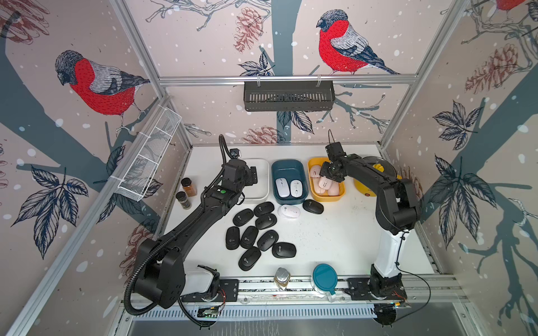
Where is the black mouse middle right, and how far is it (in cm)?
(270, 236), 85.1 cm
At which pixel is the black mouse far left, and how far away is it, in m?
(233, 233), 0.870 m
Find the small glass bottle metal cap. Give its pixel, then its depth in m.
(282, 277), 0.677 m
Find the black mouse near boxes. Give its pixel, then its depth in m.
(310, 205), 0.942 m
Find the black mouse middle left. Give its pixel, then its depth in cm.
(248, 237), 85.7 cm
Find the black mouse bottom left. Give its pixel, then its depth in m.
(247, 260), 0.790 m
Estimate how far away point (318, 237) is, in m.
0.878
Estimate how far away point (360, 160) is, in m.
0.707
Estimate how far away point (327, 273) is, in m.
0.719
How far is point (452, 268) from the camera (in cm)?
80.1
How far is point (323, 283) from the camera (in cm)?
69.7
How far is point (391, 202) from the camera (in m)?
0.534
